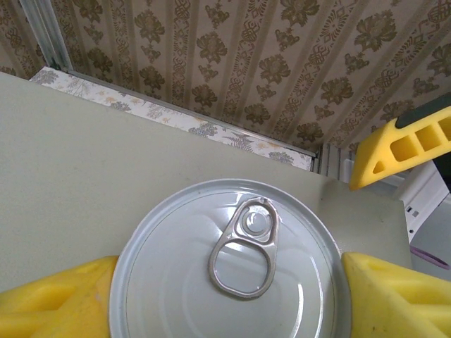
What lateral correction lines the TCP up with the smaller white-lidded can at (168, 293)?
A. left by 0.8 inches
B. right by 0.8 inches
A
